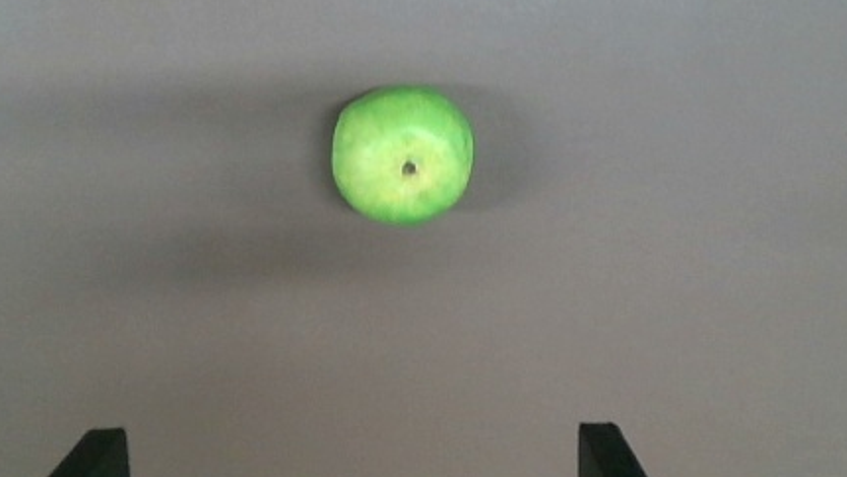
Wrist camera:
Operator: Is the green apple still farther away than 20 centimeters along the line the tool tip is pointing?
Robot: yes
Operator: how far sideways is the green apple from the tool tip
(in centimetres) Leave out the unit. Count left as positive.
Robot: -1.2
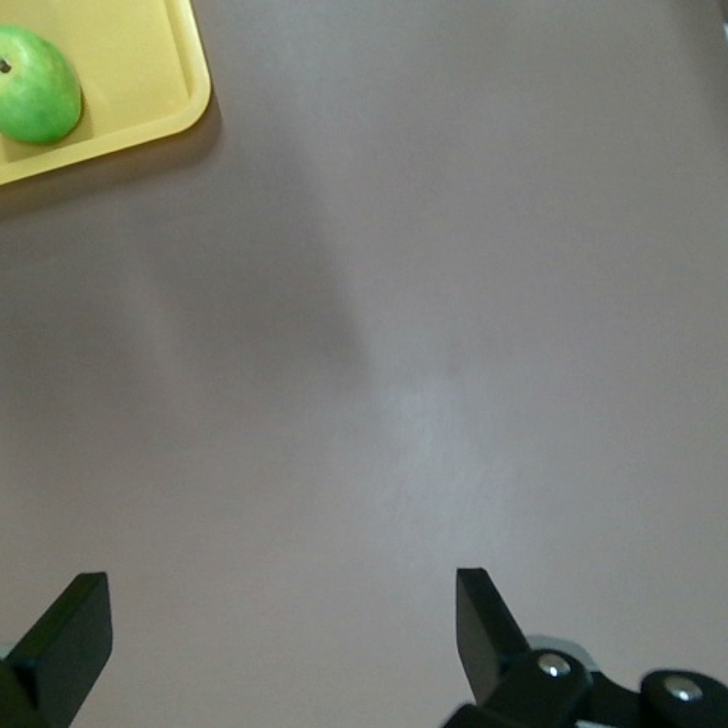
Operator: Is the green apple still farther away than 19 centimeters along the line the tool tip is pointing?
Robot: yes
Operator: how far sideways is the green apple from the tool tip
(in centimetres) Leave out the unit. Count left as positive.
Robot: 20.5
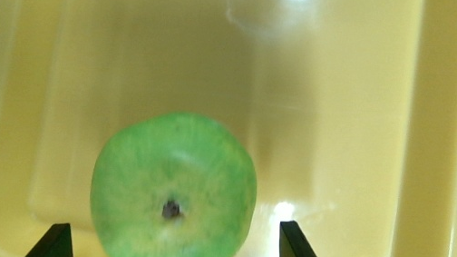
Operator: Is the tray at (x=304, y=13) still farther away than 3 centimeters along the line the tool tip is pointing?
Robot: yes
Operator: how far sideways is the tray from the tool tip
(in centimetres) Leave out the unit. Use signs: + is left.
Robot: -7.4
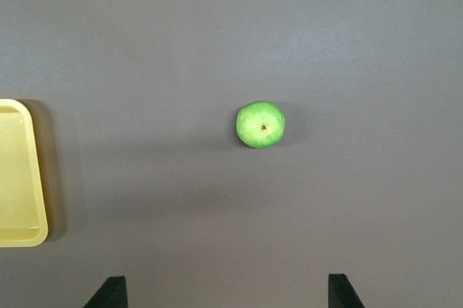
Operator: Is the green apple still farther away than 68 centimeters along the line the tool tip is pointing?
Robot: no
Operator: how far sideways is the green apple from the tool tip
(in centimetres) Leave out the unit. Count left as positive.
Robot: -3.1
